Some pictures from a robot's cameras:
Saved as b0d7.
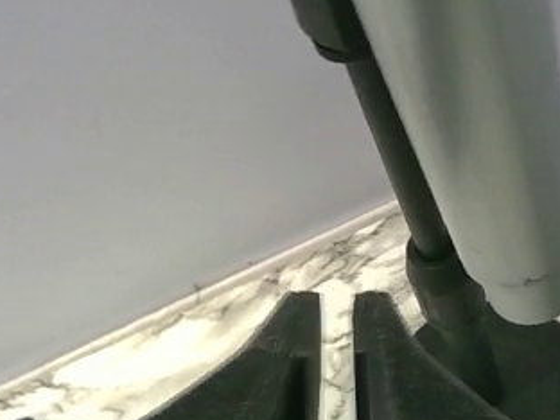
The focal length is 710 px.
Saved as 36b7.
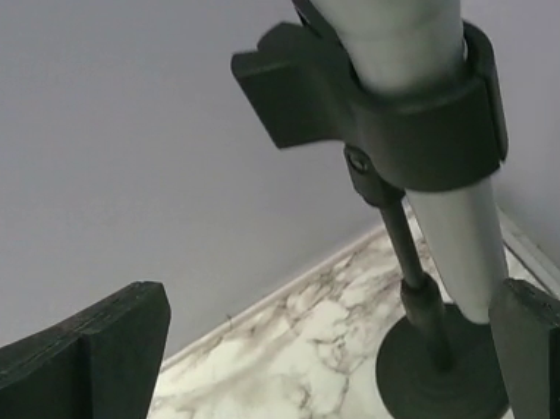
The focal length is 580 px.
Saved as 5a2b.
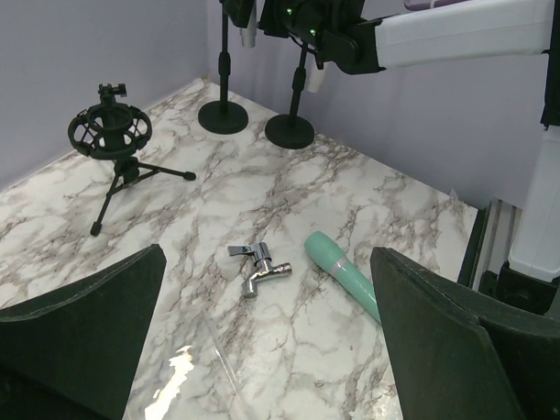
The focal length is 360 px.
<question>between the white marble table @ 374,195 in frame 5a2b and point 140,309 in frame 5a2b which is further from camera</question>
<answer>white marble table @ 374,195 in frame 5a2b</answer>
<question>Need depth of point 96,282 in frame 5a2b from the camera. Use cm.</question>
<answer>10.4</answer>
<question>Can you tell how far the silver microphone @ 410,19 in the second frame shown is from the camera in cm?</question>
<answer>14.3</answer>
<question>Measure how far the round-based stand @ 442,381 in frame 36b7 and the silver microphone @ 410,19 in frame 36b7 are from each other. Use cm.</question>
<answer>34.6</answer>
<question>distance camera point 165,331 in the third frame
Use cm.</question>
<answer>47.6</answer>
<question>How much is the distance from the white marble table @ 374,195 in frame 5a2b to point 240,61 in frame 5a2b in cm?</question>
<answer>46.4</answer>
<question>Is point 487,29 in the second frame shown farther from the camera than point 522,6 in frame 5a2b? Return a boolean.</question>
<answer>true</answer>
